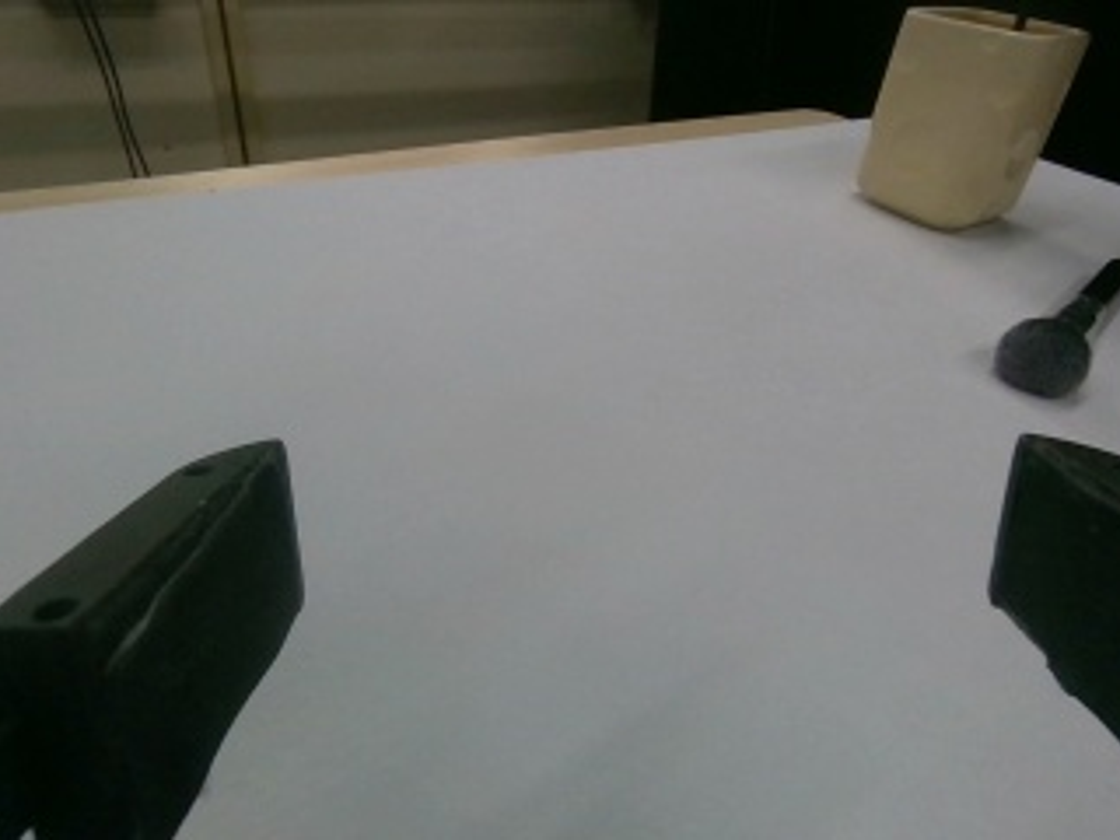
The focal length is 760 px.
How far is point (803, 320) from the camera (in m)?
0.34
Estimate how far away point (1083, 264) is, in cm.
43.3
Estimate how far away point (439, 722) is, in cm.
17.1
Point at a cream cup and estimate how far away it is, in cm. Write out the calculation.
Position in the image: (971, 113)
Edges: (880, 89), (1043, 140)
Span in pixels = sqrt((1043 - 880)^2 + (140 - 89)^2) = 171 px
Real span: about 9.7 cm
Distance from the camera = focal length * real span / span in pixels = 760 * 9.7 / 171 = 43.1 cm
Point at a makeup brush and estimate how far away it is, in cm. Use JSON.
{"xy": [1062, 330], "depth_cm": 30.7}
